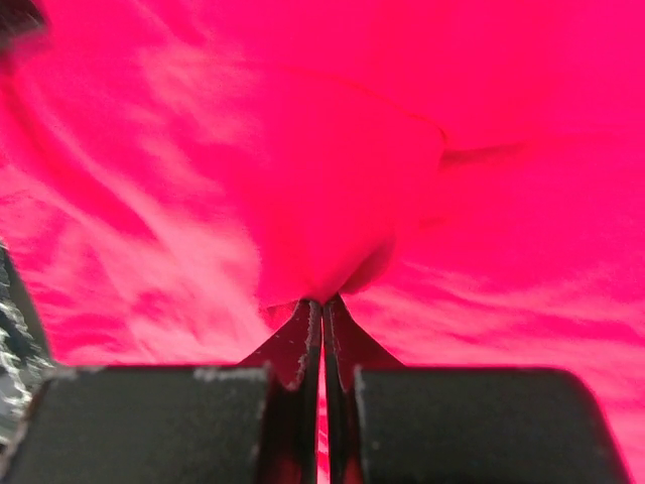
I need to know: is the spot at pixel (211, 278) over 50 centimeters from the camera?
Nope.

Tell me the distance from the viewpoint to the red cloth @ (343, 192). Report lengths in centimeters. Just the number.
15.4

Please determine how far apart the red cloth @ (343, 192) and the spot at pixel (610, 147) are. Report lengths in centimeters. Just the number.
8.9

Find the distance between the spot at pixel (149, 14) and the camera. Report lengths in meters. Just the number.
0.150

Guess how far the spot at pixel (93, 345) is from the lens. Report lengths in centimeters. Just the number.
26.1

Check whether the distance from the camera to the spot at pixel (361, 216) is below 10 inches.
Yep.

